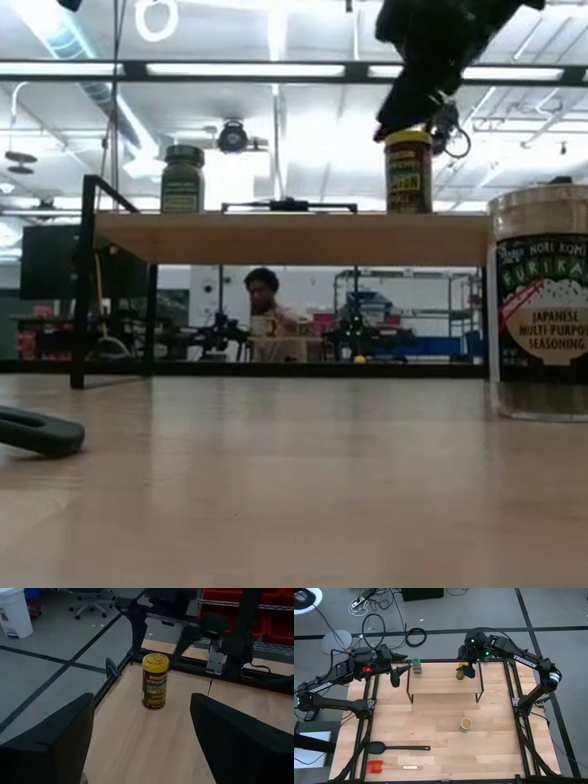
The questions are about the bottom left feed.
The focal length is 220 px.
How should I move, left or right, to get my gripper in line with the yellow jar at (155,680)? Tell me briefly. Right, that's it.
Forward gap along the approach axis between gripper tips and the yellow jar at (155,680)? Roughly is fine. Tell me briefly. That'd be 27 cm.
